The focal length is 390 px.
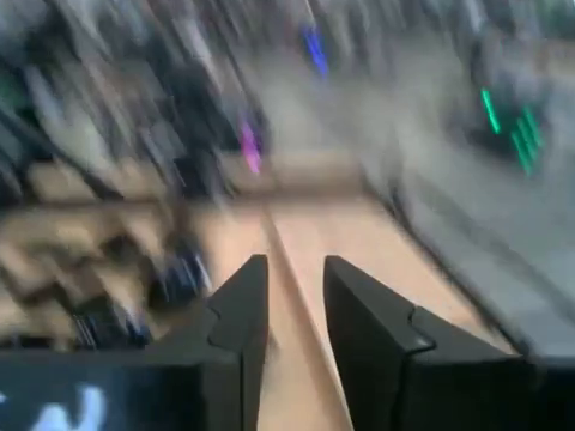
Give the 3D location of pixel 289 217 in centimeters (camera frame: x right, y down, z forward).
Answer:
(0.1, 0.3, 61.1)

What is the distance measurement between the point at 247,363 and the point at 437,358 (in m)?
0.029

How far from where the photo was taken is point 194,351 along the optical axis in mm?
58

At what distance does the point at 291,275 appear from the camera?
0.509 meters

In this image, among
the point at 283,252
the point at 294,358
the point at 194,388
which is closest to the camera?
the point at 194,388

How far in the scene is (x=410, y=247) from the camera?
0.556 metres

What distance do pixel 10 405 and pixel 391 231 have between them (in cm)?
58.3

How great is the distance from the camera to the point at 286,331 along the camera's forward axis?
44.2cm

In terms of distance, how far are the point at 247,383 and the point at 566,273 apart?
1739 millimetres

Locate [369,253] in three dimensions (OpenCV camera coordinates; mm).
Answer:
(111, 52, 540)

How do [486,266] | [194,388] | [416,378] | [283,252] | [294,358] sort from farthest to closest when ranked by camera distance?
1. [486,266]
2. [283,252]
3. [294,358]
4. [416,378]
5. [194,388]

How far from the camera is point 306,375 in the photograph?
401 mm

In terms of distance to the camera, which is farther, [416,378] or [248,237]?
[248,237]

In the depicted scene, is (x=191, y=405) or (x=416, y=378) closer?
(x=191, y=405)

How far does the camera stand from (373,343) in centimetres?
7.5

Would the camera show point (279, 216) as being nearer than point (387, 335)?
No

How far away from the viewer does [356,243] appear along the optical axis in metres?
0.560

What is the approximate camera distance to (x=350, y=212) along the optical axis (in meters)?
0.632

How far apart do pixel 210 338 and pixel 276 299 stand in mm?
423

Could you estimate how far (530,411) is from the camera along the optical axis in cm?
3.8

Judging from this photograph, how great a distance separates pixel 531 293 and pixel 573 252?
1.234 feet

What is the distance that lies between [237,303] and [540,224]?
77.26 inches

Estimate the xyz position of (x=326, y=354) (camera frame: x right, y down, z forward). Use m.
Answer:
(0.040, 0.148, 0.415)
